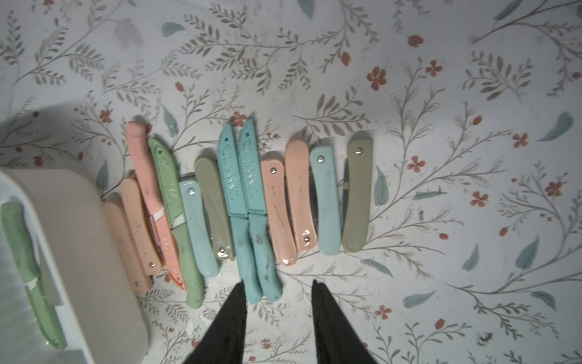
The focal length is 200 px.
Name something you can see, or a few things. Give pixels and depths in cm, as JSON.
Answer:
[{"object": "teal handles", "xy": [261, 261], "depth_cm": 20.2}]

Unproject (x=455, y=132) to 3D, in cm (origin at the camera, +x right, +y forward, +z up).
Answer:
(15.1, 17.7, 3.7)

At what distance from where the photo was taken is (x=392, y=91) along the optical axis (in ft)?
0.584

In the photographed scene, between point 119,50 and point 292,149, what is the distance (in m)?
0.190

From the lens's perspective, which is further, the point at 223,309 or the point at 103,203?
the point at 103,203

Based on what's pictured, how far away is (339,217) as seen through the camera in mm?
190

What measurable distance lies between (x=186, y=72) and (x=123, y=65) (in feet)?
0.215

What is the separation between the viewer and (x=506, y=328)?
194mm

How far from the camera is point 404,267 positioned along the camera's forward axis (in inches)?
7.77

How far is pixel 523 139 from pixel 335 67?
0.553 ft

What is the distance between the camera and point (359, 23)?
0.569 feet

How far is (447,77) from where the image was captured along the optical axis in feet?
0.564

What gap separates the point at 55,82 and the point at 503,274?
1.547ft

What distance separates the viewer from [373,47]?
0.175m

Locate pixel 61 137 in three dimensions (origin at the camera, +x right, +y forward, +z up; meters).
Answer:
(-0.235, 0.216, 0.040)

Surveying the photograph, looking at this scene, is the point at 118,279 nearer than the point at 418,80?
No

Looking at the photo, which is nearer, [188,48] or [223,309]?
[223,309]

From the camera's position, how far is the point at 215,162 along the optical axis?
0.645ft
